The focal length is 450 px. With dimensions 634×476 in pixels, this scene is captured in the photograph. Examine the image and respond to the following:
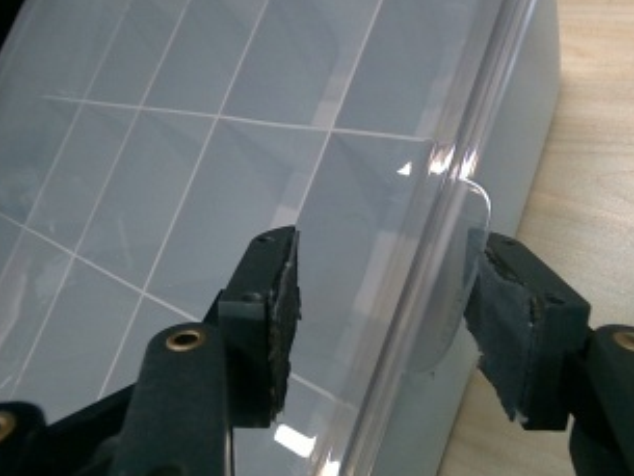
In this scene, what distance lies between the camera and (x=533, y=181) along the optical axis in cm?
16.9

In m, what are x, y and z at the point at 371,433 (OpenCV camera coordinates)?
(0.010, 0.036, 0.082)

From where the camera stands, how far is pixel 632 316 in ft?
0.458

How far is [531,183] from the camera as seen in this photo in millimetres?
164

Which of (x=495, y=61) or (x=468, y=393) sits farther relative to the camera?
(x=468, y=393)

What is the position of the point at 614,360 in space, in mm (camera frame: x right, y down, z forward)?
(42, 17, 62)

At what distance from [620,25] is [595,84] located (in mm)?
26

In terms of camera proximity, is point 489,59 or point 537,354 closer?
point 537,354

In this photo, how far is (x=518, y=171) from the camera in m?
0.148

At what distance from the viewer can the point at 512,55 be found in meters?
0.100

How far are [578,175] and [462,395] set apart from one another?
3.59 inches

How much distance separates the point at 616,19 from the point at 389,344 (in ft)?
0.565

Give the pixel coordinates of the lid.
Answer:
[161,152]

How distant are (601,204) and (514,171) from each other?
0.040 metres

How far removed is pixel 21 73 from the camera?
29.2 centimetres

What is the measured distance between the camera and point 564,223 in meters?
0.159

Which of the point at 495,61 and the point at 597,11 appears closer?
the point at 495,61

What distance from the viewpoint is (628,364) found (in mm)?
61
